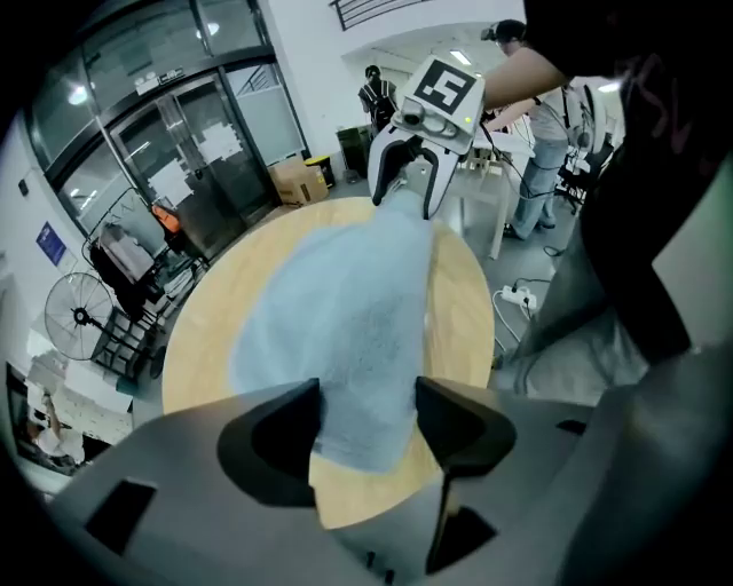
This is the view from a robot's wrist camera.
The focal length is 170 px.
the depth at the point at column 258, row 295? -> Roughly 257 mm
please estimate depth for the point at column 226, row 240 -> Roughly 2173 mm
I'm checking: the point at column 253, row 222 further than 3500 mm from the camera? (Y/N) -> N
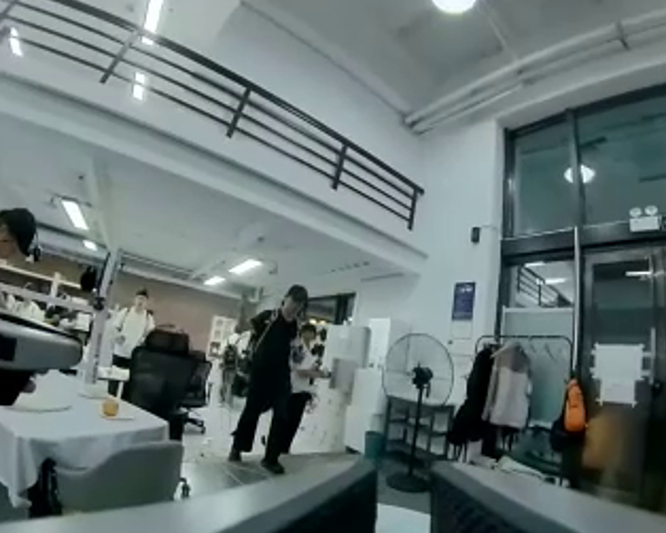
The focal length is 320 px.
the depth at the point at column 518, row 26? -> Roughly 3181 mm
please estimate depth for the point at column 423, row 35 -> Roughly 3841 mm
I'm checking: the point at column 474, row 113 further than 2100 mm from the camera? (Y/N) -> Y
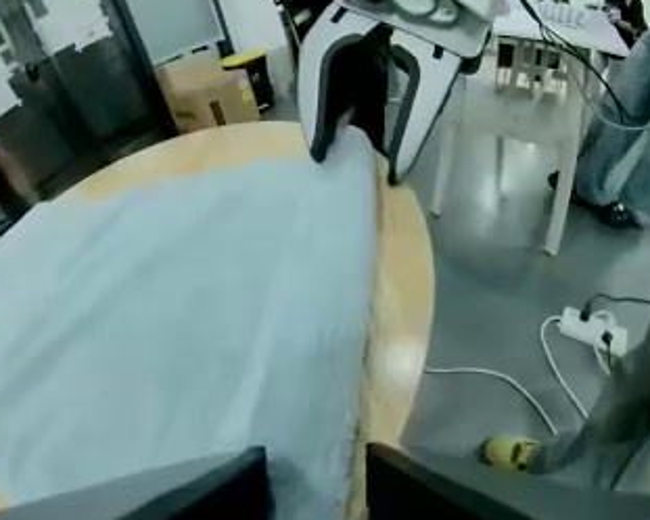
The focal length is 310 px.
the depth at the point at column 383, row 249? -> Roughly 190 mm
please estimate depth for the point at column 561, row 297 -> Roughly 947 mm
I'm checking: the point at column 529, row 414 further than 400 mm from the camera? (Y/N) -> Y
